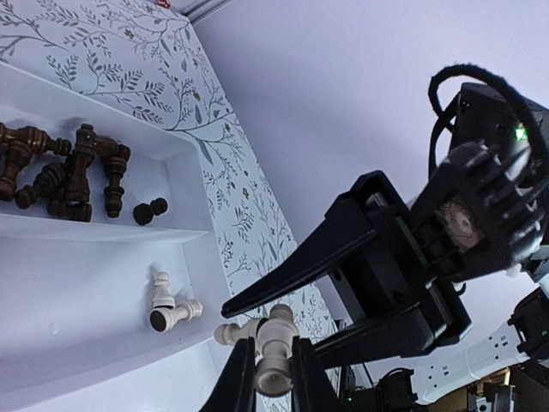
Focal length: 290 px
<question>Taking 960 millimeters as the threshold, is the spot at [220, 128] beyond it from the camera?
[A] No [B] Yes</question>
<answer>A</answer>
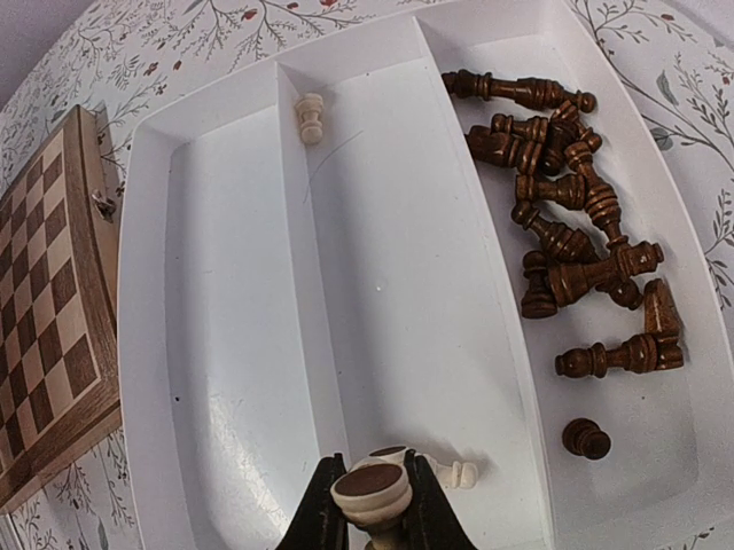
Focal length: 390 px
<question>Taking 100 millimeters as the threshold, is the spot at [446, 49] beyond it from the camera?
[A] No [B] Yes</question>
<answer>B</answer>
